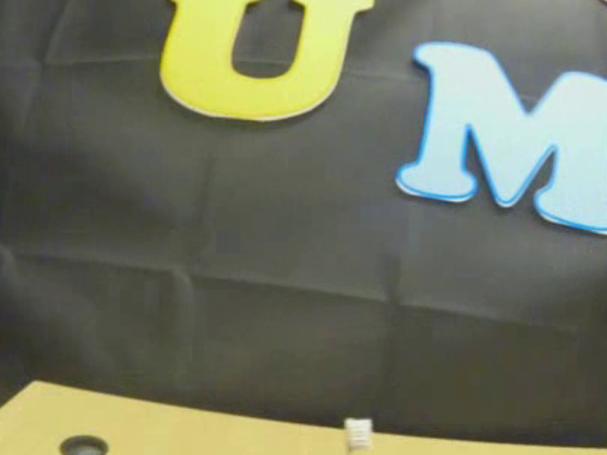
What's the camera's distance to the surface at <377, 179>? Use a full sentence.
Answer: The distance between the lens and the surface at <377, 179> is 0.791 meters.
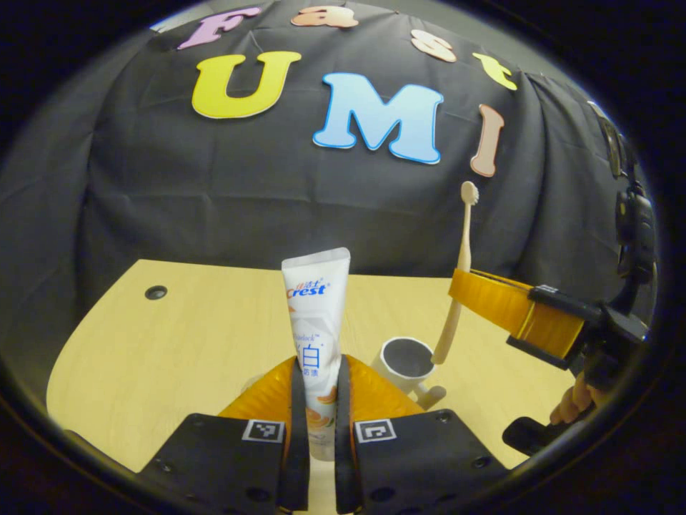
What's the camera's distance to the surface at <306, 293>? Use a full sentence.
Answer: The distance between the lens and the surface at <306, 293> is 0.107 meters.
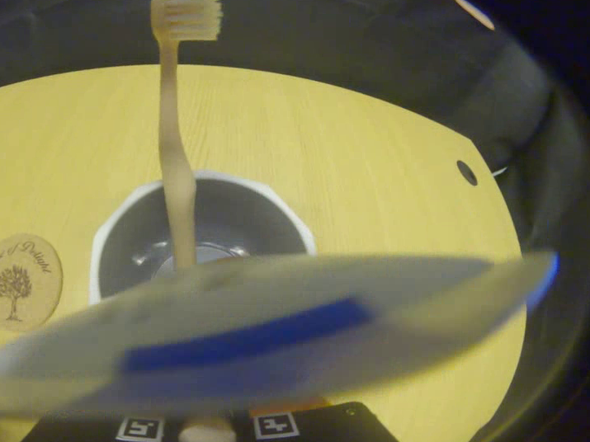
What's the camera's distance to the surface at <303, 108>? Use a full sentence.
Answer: The distance between the lens and the surface at <303, 108> is 0.316 meters.
